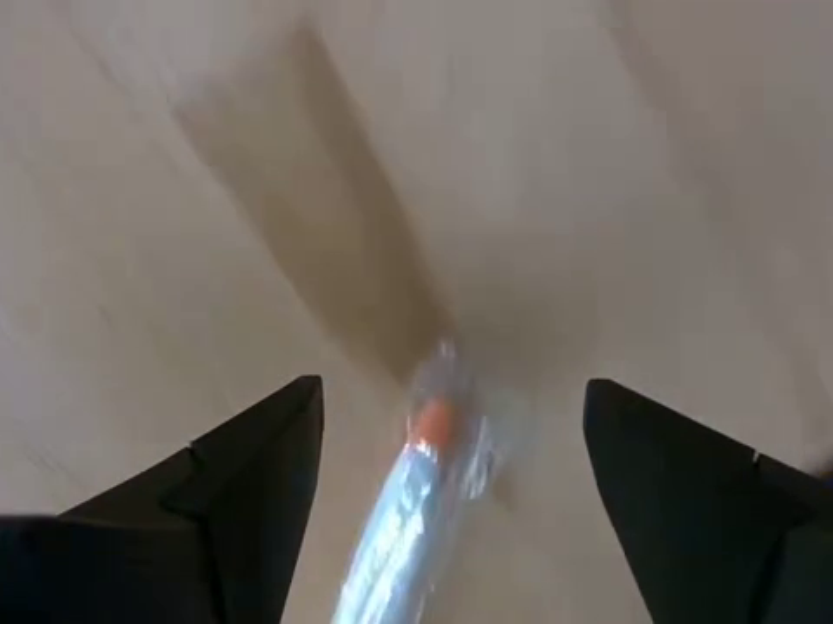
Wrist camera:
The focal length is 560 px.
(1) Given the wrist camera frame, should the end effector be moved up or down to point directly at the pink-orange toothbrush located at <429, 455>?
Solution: Direction: down.
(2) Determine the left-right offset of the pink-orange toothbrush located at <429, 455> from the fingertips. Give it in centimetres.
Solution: Estimate: 0.5 centimetres to the left.
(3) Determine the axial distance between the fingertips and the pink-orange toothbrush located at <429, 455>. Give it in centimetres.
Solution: Around 0.8 centimetres forward.
